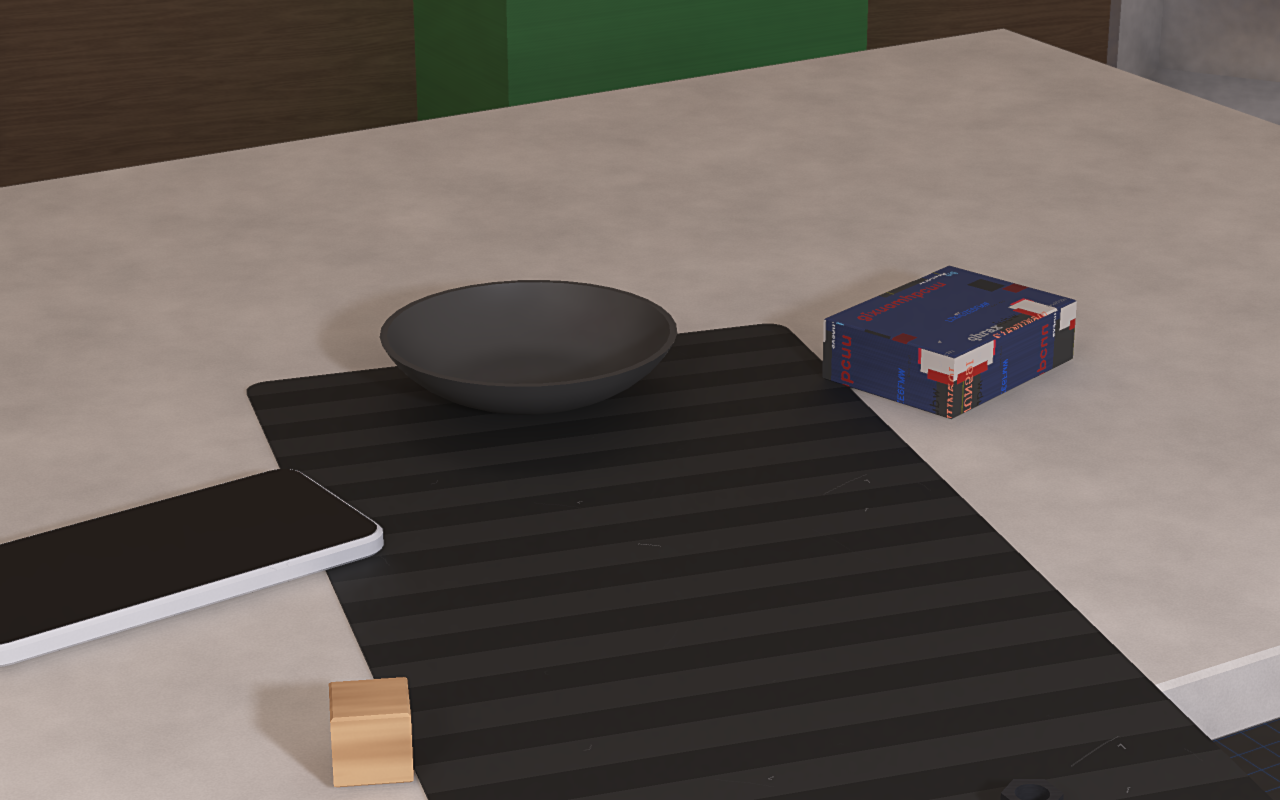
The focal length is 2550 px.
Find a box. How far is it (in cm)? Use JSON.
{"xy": [948, 340], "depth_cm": 104.1}
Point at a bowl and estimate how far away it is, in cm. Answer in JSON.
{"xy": [528, 344], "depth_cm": 110.0}
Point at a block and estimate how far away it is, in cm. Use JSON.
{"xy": [371, 732], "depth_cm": 76.7}
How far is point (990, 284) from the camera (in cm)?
110.3
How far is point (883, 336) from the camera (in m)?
1.05
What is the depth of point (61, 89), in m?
3.49
